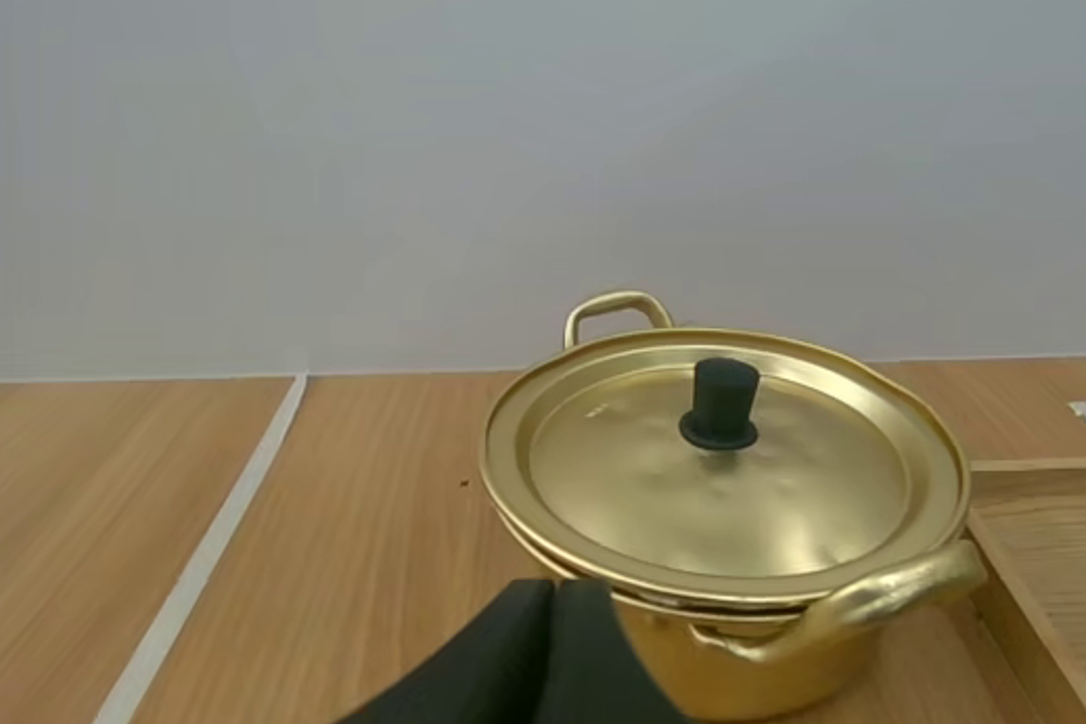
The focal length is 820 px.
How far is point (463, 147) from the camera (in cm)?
42.5
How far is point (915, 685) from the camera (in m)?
0.29
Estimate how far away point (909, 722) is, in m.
0.28
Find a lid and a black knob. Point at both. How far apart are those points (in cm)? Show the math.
Lid: at (695, 465), depth: about 27.1 cm
Black knob: at (718, 423), depth: about 27.8 cm
Offset across the image: about 1.6 cm
Depth offset = 27.8 - 27.1 = 0.7 cm
Distance = sqrt(offset across the image^2 + depth offset^2) = sqrt(1.6^2 + 0.7^2) = 1.7 cm
